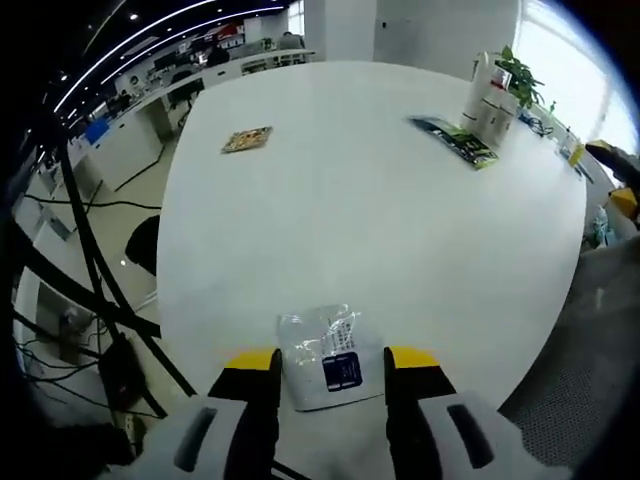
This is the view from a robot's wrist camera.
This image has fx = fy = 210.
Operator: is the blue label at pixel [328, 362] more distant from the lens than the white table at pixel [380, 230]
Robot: No.
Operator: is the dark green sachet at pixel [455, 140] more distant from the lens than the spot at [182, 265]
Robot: Yes.
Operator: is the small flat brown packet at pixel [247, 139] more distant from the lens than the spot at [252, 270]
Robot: Yes.
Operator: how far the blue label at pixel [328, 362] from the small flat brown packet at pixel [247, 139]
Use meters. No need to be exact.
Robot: 0.28 meters.
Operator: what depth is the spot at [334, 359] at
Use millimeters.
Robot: 113 millimeters.
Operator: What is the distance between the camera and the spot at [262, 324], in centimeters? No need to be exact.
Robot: 12 centimeters.
